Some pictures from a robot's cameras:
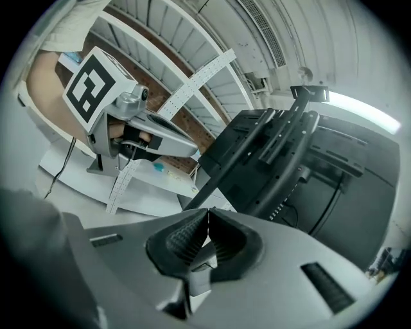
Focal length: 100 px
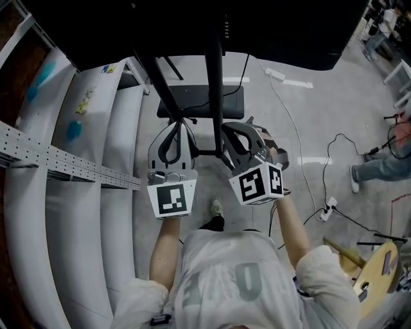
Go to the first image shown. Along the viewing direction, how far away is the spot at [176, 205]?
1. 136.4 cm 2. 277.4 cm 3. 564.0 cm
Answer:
1
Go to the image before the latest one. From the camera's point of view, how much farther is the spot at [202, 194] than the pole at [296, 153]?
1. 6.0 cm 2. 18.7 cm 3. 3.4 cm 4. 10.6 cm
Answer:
2
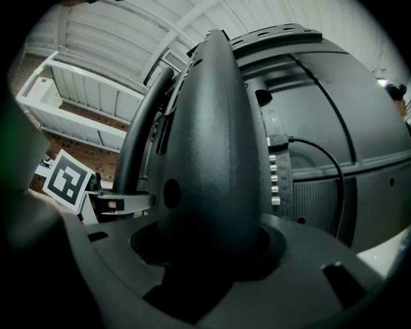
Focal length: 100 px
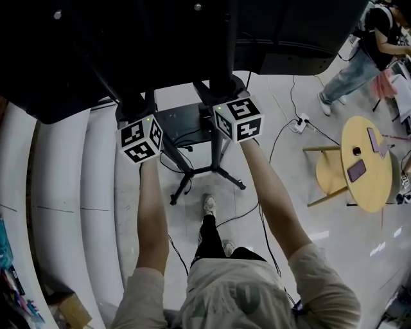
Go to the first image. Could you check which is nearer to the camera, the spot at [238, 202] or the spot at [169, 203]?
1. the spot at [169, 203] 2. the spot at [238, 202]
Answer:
2
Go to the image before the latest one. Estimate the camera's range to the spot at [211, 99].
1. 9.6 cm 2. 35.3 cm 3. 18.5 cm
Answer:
1
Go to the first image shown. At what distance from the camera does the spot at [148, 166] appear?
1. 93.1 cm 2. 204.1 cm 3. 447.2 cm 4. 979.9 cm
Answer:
1
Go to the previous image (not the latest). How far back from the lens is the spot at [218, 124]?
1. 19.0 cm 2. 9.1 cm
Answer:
2
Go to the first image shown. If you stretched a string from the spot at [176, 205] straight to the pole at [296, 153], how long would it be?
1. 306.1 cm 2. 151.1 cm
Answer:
2
